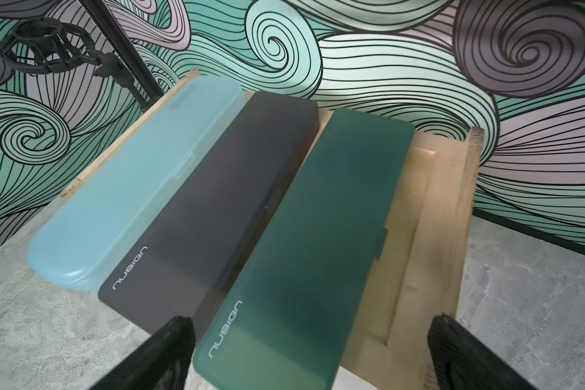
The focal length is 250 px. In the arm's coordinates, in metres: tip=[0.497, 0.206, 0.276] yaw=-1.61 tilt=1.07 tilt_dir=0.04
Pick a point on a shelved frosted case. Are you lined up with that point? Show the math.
Shelved frosted case: at (267, 355)
Where the gripper would land if lowered vertically: (318, 342)
Gap right in the picture ~ -0.028 m
Gap up in the picture ~ -0.006 m
Picture right, in the arm's axes = (cos(yaw), sin(yaw)) = (cos(-1.61), sin(-1.61)) = (-0.039, -0.999)
Picture up, in the arm's axes = (-sin(yaw), cos(yaw)) = (0.999, -0.039)
Move = gap right * picture right + gap up * picture up = -0.028 * (-0.039, -0.999) + (-0.006) * (0.999, -0.039) = (-0.005, 0.028) m
Goal = tip + move = (0.497, 0.206) + (-0.005, 0.028) = (0.492, 0.234) m
Distance to move = sqrt((-0.005)**2 + 0.028**2) = 0.028 m
Lined up (within 0.02 m)? 0.028 >= 0.02, so no
